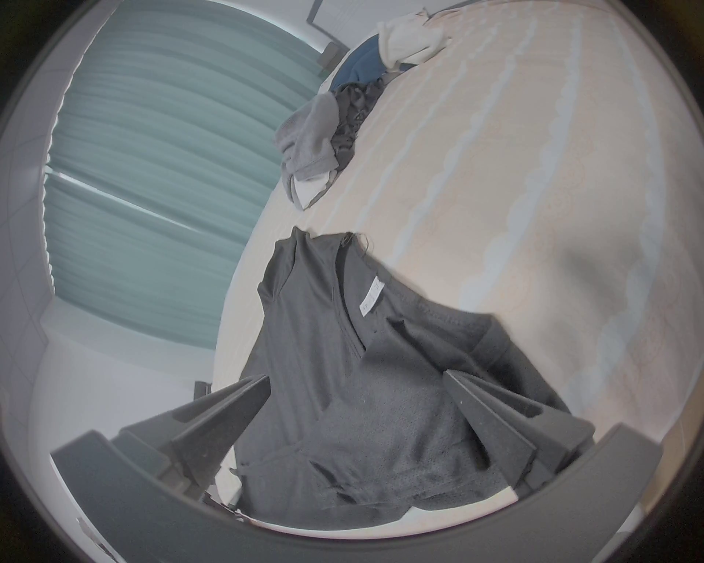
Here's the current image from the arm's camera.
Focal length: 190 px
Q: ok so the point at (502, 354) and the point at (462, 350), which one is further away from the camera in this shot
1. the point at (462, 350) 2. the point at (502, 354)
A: 1
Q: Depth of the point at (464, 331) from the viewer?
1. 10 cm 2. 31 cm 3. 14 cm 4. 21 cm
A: 1
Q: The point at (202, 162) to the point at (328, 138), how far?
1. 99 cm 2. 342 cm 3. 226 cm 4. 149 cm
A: 4
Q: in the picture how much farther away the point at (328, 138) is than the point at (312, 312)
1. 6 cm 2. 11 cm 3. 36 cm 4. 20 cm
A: 1
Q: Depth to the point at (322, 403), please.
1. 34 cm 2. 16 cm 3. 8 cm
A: 2
